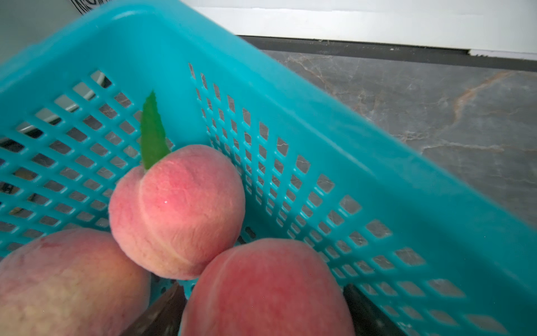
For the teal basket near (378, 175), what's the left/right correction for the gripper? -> right: 0.032 m
